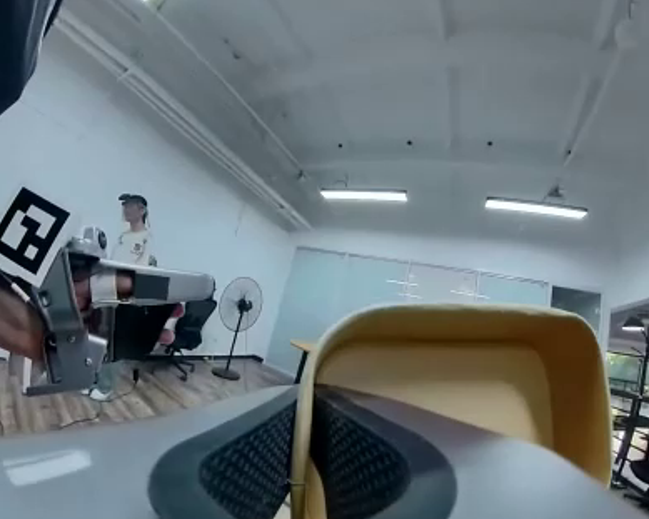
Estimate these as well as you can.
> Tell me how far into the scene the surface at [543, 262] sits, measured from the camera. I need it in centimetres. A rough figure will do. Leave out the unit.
338
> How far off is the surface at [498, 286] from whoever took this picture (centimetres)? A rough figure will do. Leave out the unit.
360
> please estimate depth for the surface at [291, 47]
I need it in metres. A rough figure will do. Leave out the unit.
2.42
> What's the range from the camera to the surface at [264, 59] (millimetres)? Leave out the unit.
2618
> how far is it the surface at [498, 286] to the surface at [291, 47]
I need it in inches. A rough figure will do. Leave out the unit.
173
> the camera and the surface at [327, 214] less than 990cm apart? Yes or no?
Yes.
